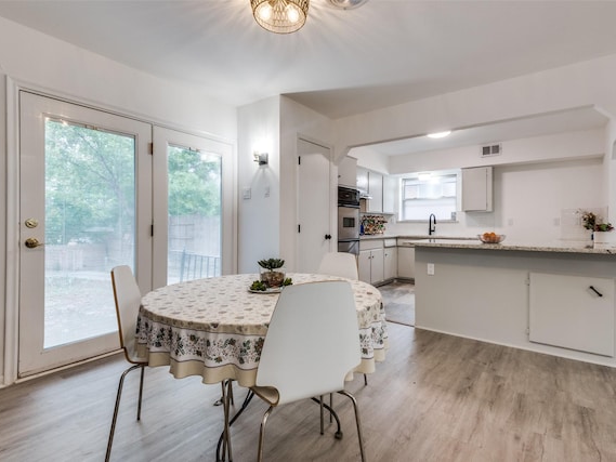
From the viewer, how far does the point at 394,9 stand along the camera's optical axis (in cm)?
196

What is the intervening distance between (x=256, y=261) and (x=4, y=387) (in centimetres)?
210

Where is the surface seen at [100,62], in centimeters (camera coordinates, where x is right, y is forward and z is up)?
(-172, 269, 140)

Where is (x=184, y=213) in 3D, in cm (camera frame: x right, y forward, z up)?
(-126, 330, 18)

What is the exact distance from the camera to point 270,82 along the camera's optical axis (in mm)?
3049

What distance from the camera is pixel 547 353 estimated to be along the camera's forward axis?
2.69 metres

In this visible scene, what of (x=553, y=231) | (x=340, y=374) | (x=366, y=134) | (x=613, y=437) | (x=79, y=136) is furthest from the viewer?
(x=553, y=231)

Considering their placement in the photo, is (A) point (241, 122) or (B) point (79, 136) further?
(A) point (241, 122)

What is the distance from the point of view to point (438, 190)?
5982 mm

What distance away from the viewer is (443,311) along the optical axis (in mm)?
3267

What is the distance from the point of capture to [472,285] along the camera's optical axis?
3.10 metres

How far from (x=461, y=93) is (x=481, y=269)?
1.79 m

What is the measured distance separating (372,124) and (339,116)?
0.47m

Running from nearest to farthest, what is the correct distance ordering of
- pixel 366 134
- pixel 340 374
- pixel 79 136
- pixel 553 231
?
pixel 340 374 < pixel 79 136 < pixel 366 134 < pixel 553 231

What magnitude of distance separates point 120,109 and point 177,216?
1055 mm

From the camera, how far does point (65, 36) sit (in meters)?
2.43

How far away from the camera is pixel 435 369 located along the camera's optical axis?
7.93 ft

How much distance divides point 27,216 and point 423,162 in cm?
543

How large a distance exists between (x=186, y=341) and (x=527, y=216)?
5.42m

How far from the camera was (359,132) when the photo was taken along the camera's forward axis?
389 cm

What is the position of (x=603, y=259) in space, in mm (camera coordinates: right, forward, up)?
(2423, 2472, -231)

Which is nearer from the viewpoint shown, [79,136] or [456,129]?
[79,136]

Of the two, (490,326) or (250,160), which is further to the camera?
(250,160)
